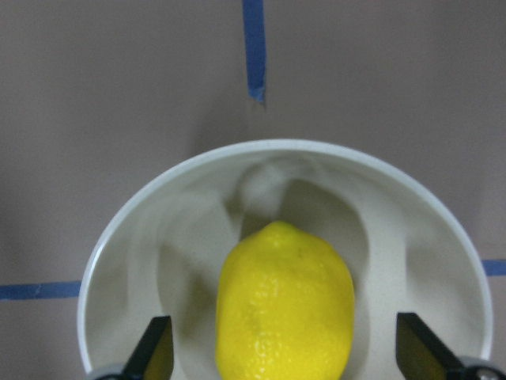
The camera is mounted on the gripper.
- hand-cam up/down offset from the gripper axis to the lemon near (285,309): 1.2 cm up.
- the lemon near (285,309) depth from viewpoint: 14.5 cm.
